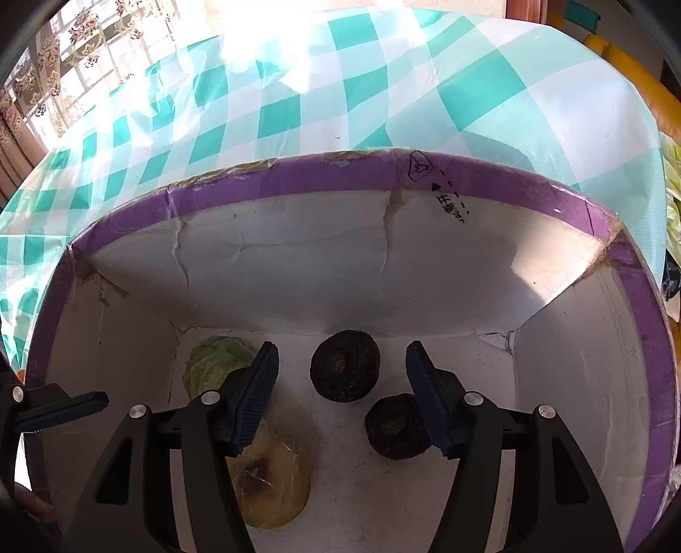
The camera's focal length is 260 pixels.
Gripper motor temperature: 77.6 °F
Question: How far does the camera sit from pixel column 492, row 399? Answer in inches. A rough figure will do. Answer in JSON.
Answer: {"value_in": 5}

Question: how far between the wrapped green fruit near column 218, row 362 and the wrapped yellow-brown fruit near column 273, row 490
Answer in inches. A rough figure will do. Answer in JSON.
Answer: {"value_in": 3}

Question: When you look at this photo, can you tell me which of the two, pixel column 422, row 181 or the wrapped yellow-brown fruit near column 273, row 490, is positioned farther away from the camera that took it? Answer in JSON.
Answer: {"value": "wrapped yellow-brown fruit near column 273, row 490"}

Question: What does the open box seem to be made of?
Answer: It seems to be made of cardboard.

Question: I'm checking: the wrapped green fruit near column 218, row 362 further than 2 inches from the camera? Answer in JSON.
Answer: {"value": true}

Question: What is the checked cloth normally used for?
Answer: It is normally used to cover and protect a table.

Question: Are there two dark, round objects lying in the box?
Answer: Yes, two dark, round objects are lying in the box.

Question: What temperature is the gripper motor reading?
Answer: The gripper motor temperature reads 77.6 °F.

